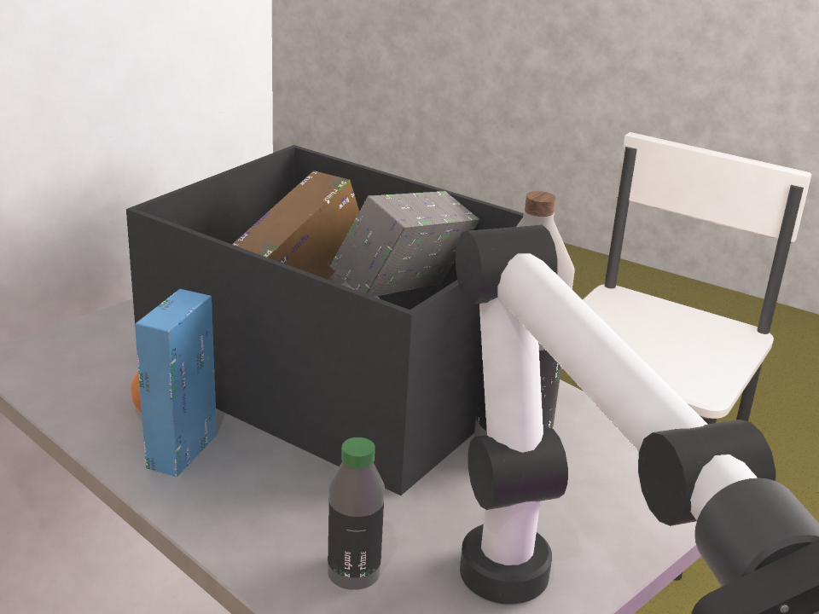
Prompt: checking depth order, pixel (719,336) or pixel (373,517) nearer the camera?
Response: Pixel (373,517) is closer.

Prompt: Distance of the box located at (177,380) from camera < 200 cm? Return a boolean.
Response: True

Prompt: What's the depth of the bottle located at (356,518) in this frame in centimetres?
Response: Approximately 97.8 cm.

